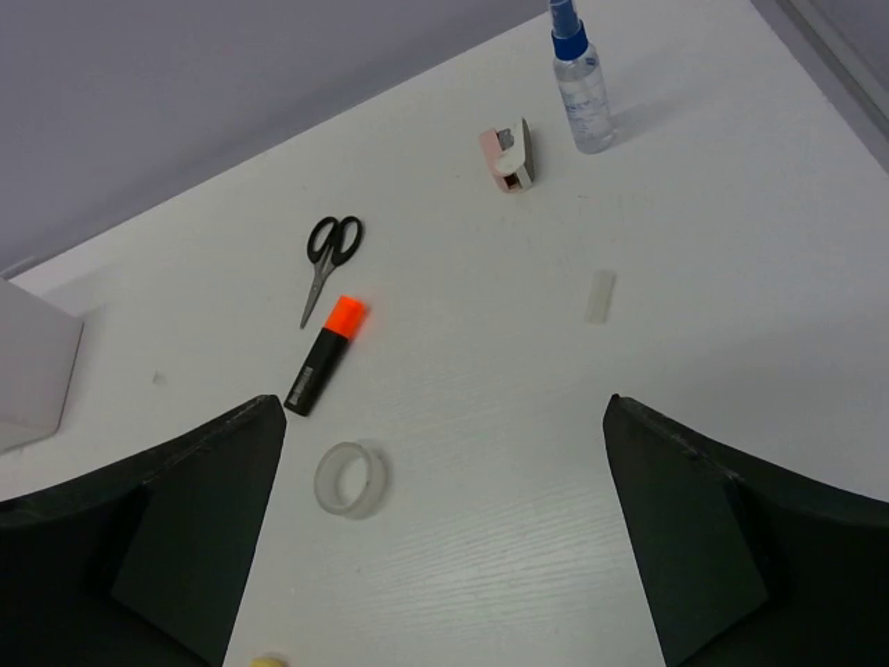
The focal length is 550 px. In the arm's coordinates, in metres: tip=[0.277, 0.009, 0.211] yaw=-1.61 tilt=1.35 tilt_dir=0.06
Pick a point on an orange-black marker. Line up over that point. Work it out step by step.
Orange-black marker: at (341, 327)
Where the gripper would land: (586, 520)
Offset right in the image ~ -0.178 m
Offset up in the image ~ 0.160 m
Image right, in the arm's axes = (cos(yaw), sin(yaw)) = (cos(-1.61), sin(-1.61)) = (-0.039, -0.999)
Image up, in the arm's axes = (-sin(yaw), cos(yaw)) = (0.999, -0.039)
Move = offset right * image right + offset up * image up = -0.178 * (-0.039, -0.999) + 0.160 * (0.999, -0.039) = (0.167, 0.172) m
New position = tip + move = (0.277, 0.009) + (0.167, 0.172) = (0.444, 0.181) m
Distance to move = sqrt(0.167**2 + 0.172**2) = 0.240 m
Lined up before the move (within 0.02 m)? 0.240 >= 0.02, so no
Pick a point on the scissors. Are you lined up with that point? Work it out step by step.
Scissors: at (331, 256)
Where the gripper would land: (586, 520)
Offset right in the image ~ -0.206 m
Offset up in the image ~ 0.246 m
Image right, in the arm's axes = (cos(yaw), sin(yaw)) = (cos(-1.61), sin(-1.61)) = (-0.039, -0.999)
Image up, in the arm's axes = (-sin(yaw), cos(yaw)) = (0.999, -0.039)
Move = offset right * image right + offset up * image up = -0.206 * (-0.039, -0.999) + 0.246 * (0.999, -0.039) = (0.254, 0.196) m
New position = tip + move = (0.277, 0.009) + (0.254, 0.196) = (0.531, 0.205) m
Distance to move = sqrt(0.254**2 + 0.196**2) = 0.321 m
Lined up (within 0.02 m)? 0.321 >= 0.02, so no
